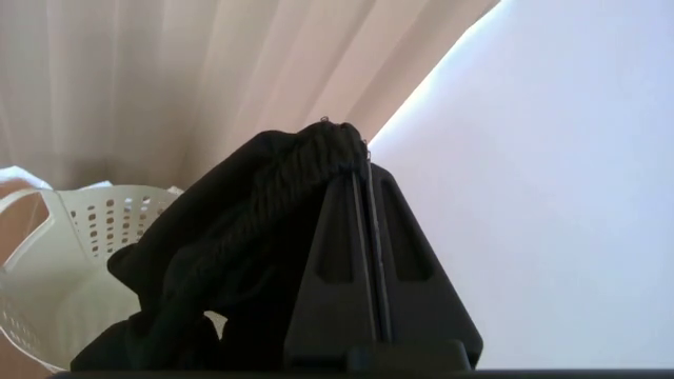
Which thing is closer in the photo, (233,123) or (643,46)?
(643,46)

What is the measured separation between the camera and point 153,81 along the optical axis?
739mm

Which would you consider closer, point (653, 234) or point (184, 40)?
point (653, 234)

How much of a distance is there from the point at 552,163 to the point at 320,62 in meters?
0.523

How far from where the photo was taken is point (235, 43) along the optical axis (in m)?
0.711

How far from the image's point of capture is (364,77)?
85.9 centimetres

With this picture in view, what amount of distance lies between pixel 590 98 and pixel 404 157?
426mm

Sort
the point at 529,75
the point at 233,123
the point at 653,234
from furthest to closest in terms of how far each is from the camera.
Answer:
the point at 233,123
the point at 529,75
the point at 653,234

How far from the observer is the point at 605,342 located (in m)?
0.496

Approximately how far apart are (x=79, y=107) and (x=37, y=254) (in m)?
0.325

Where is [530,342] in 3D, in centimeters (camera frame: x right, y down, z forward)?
(33.3, 26.1, 58.2)

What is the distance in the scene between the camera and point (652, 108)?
50.4 centimetres

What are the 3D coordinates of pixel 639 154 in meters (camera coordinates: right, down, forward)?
(0.451, -0.053, 0.504)

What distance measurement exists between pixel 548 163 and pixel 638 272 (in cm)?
21.2

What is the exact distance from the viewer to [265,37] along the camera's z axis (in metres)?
0.713

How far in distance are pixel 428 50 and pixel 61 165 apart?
0.959m

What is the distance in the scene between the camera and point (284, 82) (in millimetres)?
822

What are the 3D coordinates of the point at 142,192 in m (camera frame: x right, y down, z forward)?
(-0.426, 0.005, 0.751)

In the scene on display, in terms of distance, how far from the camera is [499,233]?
2.156 feet

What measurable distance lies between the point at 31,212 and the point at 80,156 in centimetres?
20.0

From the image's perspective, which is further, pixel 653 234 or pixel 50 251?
pixel 50 251

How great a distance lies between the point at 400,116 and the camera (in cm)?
94.7

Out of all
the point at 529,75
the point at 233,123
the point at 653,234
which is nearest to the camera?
the point at 653,234
